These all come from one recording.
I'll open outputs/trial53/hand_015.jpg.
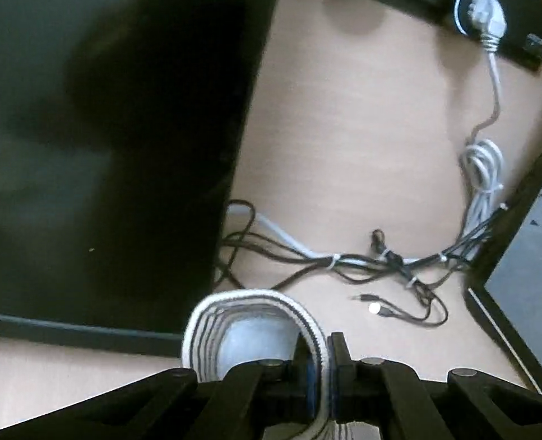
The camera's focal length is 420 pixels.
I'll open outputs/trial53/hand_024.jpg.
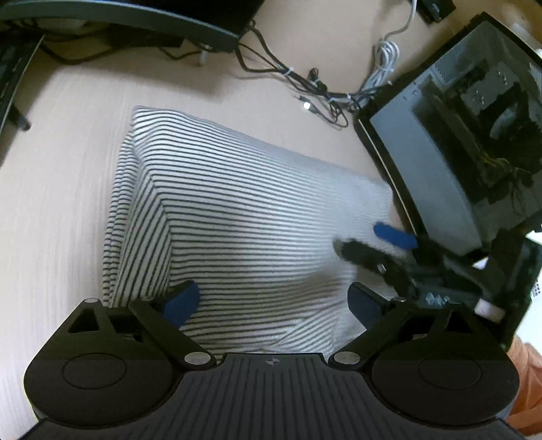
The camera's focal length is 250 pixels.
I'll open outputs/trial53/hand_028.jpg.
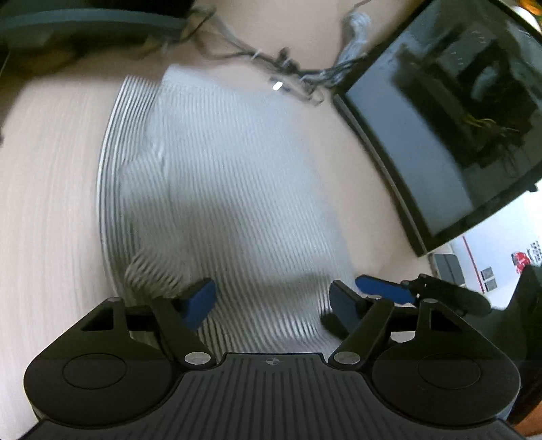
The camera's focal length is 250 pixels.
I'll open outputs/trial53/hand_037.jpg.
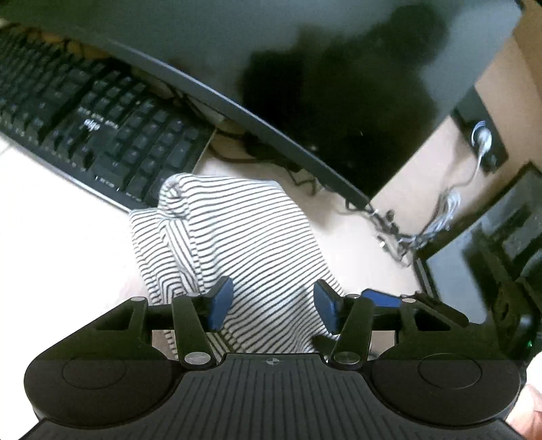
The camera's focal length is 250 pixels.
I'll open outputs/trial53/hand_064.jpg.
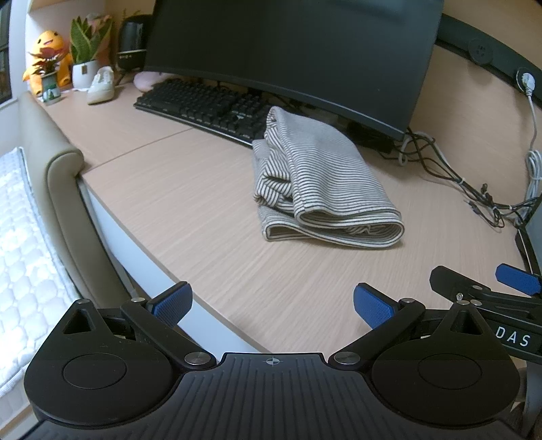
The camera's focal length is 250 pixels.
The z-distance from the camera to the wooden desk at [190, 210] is 267 millimetres.
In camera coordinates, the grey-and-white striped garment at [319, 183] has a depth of 242 millimetres.
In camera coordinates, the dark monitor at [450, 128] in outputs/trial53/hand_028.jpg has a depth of 289 millimetres.
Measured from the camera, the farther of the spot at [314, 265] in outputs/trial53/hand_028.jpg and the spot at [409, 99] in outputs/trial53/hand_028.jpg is the spot at [409, 99] in outputs/trial53/hand_028.jpg.
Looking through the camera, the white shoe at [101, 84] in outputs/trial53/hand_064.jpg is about 529 millimetres away.
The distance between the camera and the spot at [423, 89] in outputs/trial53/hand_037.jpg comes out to 188 millimetres.
